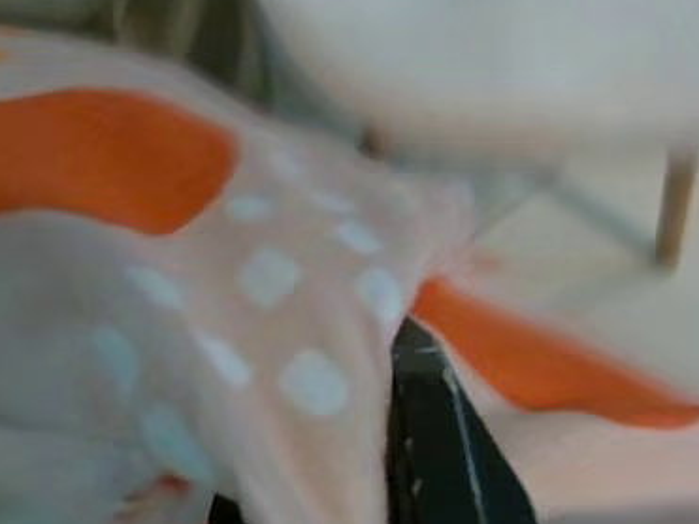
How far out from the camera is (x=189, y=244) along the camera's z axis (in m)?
0.084

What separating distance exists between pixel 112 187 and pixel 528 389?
74 mm

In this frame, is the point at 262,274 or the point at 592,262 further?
the point at 592,262

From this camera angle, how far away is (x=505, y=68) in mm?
472

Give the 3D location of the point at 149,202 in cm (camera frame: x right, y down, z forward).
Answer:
(-2.4, -0.7, 9.3)

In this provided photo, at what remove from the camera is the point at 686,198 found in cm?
78.3

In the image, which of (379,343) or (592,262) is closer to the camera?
(379,343)

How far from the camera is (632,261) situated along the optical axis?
85.4cm

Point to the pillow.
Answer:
[70,266]

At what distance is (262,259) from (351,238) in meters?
0.012

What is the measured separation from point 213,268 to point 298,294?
0.010 metres

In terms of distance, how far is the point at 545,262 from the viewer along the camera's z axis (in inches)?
33.38

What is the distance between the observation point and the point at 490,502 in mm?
68

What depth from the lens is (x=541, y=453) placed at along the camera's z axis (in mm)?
117

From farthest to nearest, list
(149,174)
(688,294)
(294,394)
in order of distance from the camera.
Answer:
(688,294) → (149,174) → (294,394)

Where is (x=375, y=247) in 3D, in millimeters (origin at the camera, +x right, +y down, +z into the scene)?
(3, -2, 89)

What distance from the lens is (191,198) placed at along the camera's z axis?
9.4 centimetres
